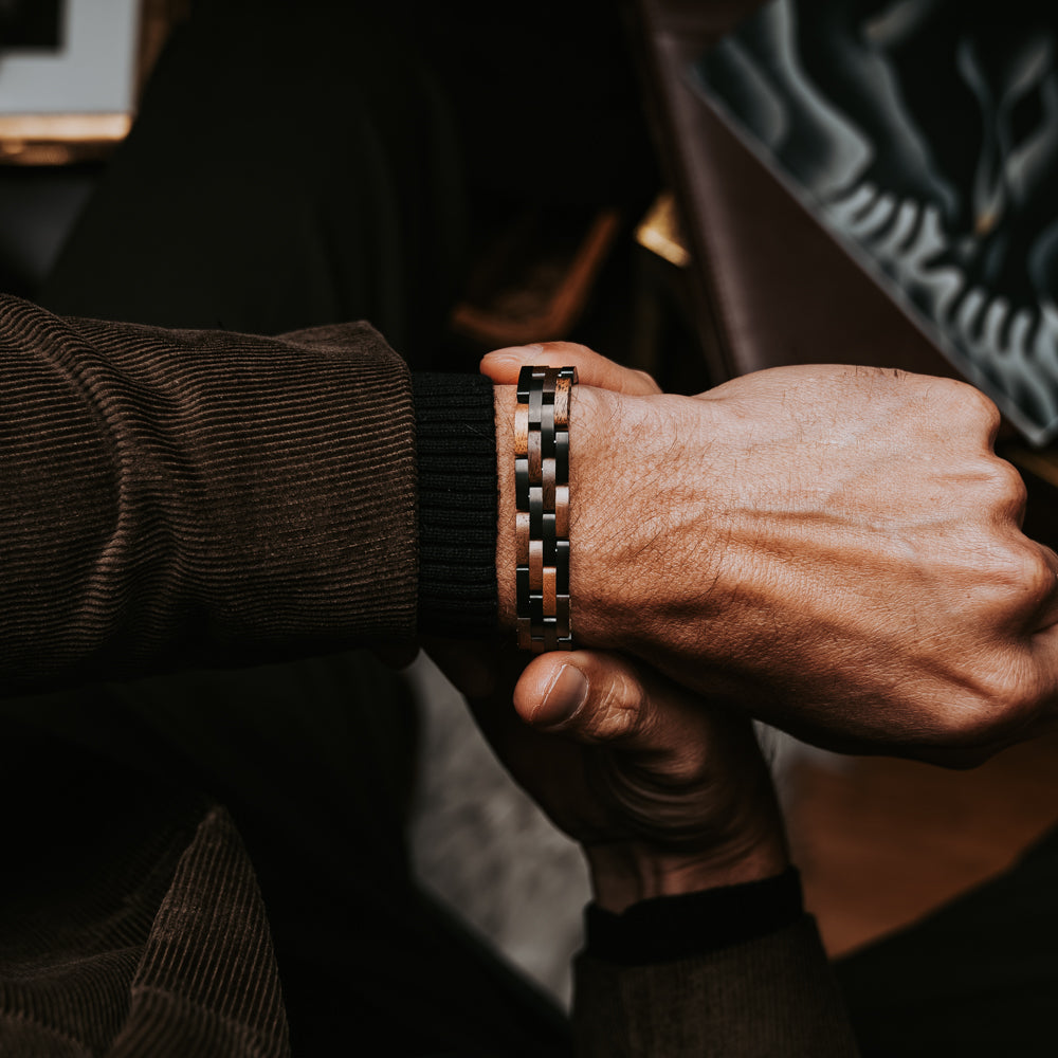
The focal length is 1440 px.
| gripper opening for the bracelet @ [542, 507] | 12 millimeters |
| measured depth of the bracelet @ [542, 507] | 358 millimeters |
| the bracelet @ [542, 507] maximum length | 71 millimeters |
